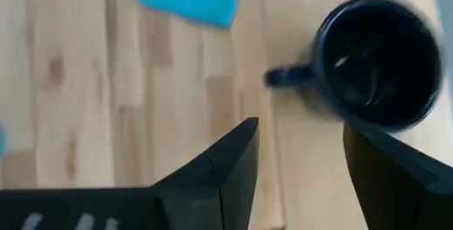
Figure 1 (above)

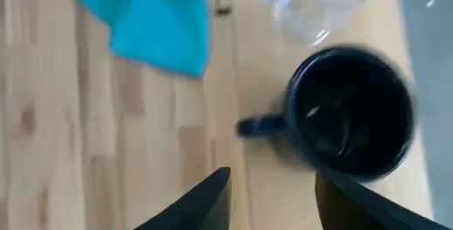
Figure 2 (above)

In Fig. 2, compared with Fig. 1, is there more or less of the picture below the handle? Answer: Less
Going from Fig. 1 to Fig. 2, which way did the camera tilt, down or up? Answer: Up
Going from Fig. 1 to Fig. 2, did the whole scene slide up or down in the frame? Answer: Down
